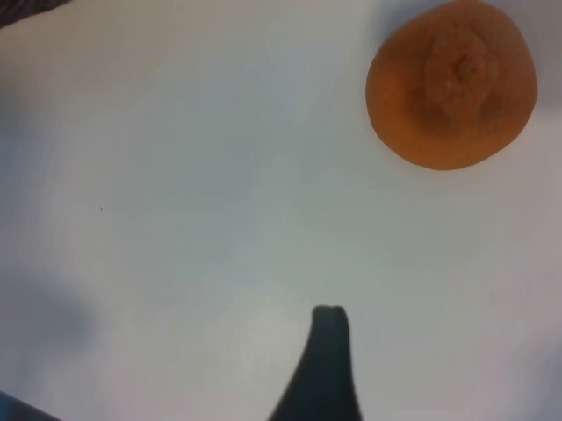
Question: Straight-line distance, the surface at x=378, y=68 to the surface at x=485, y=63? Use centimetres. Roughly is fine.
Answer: ~5 centimetres

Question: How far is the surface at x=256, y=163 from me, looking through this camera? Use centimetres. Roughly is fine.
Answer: ~28 centimetres

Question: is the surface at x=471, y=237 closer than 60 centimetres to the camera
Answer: Yes

